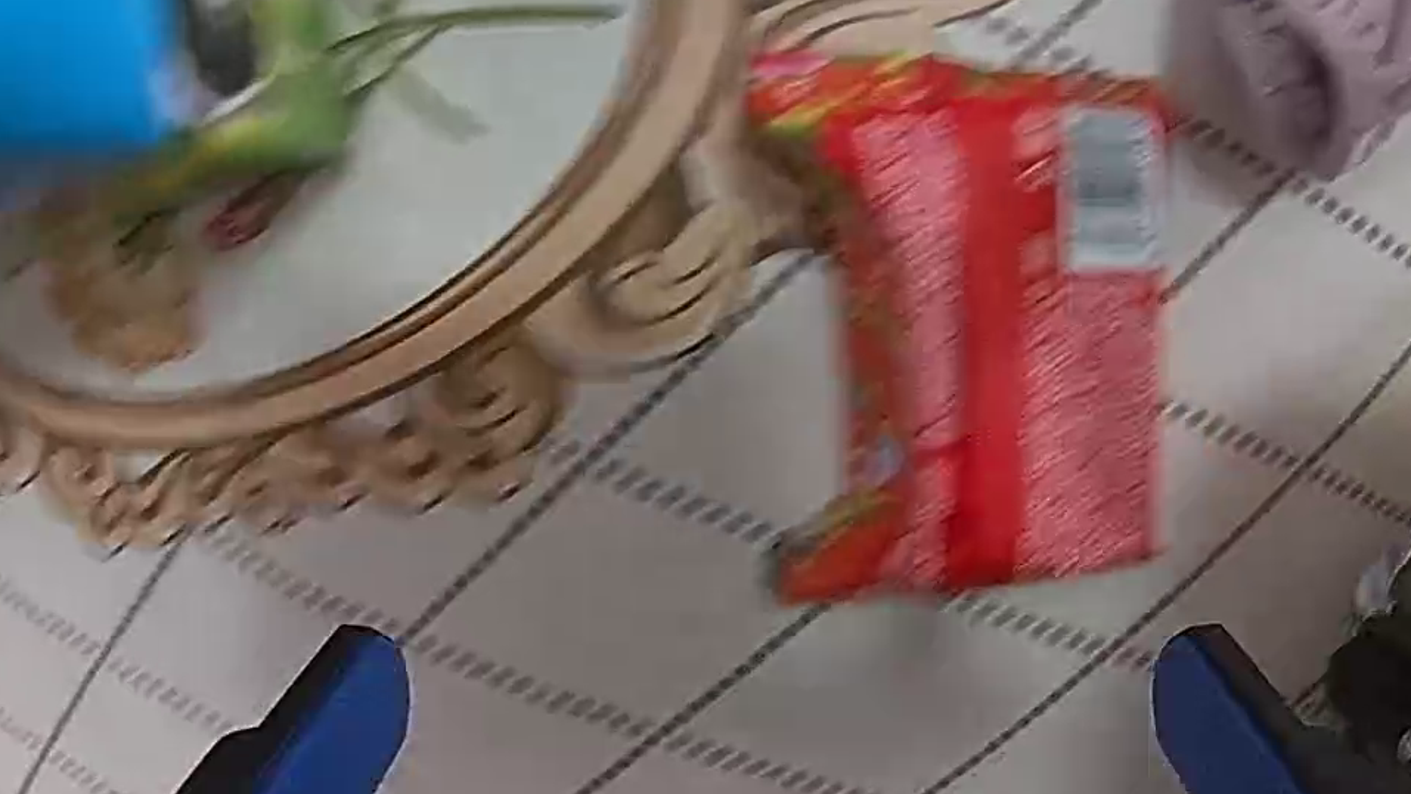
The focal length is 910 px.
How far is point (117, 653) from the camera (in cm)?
17.1
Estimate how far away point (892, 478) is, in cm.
16.4
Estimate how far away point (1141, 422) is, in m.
0.163
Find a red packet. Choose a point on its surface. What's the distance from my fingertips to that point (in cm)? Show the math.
Where the fingertips would meet: at (774, 598), depth ≈ 13.1 cm
Red packet: at (989, 210), depth ≈ 15.5 cm
Forward = object depth − fingertip depth = 15.5 − 13.1 = 2.4 cm
Right of the fingertips ≈ 3.8 cm
Down from the fingertips ≈ -6.2 cm
Total distance = √(forward² + right² + down²) = √(2.4² + 3.8² + (-6.2)²) = 7.7 cm
